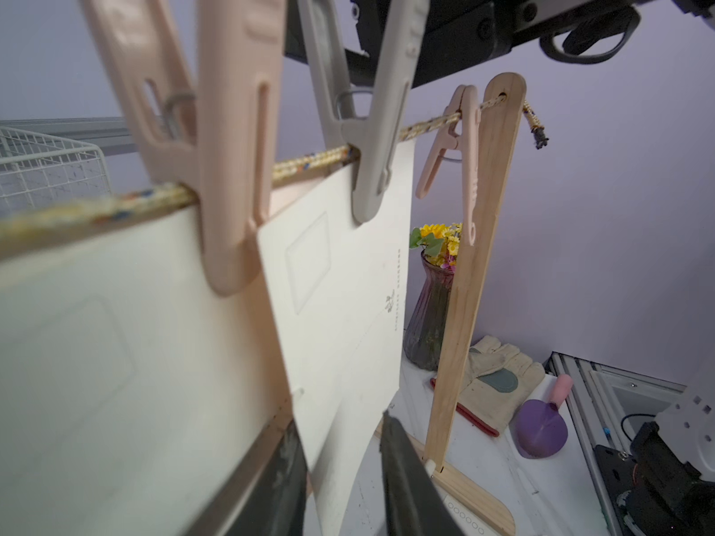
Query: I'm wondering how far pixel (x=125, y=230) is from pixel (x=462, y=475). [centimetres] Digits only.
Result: 51.2
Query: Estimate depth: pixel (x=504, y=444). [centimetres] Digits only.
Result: 49.1
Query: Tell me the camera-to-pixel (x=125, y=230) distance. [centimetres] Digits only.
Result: 4.5
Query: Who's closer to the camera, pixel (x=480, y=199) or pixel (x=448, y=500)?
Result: pixel (x=480, y=199)
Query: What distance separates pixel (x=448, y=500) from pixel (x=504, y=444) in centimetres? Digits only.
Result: 13.8
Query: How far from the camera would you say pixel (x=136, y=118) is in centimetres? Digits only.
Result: 5.1
